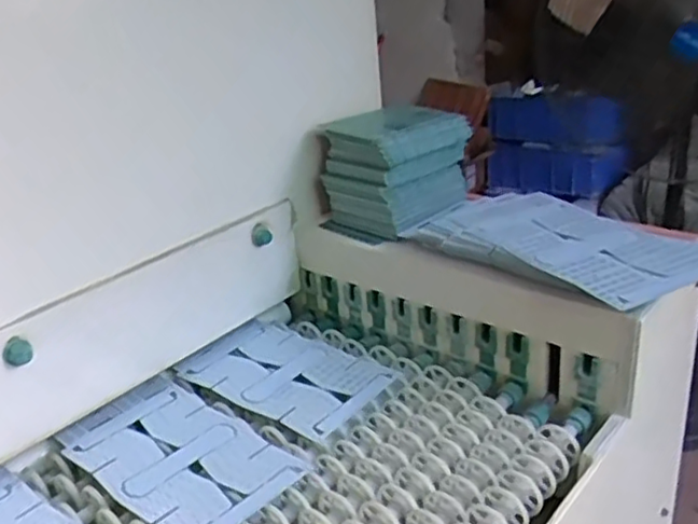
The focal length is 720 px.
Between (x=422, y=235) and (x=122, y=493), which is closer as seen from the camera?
(x=122, y=493)

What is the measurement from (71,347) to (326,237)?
312 mm

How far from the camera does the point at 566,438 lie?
2.109ft

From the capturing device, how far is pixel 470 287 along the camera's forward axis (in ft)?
2.409

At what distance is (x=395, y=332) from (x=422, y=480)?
0.807 feet

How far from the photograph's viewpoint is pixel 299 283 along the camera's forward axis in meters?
0.903

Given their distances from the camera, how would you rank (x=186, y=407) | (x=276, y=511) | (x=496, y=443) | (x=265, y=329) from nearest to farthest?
(x=276, y=511)
(x=496, y=443)
(x=186, y=407)
(x=265, y=329)

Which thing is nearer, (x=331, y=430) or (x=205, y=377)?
(x=331, y=430)

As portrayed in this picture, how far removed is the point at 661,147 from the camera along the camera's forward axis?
2.066 meters

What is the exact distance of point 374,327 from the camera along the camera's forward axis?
845 mm

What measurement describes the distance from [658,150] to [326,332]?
5.263 feet

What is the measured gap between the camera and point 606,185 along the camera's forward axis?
247.1cm

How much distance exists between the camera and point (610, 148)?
2280mm

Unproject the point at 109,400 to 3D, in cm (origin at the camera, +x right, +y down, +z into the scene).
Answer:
(-24.2, 14.0, 72.6)

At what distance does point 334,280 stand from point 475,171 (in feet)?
7.094

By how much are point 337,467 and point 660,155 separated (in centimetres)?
181.7

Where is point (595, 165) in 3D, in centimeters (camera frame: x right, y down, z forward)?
(83.4, -32.7, 243.6)

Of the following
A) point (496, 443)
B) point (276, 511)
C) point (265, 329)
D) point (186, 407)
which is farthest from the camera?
point (265, 329)

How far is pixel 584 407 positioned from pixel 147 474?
0.407 meters

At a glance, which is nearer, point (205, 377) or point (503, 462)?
point (503, 462)

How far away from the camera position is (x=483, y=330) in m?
0.744

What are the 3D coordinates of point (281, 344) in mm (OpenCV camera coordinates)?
(-76, 94, 817)

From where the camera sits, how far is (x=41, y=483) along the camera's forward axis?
2.105ft
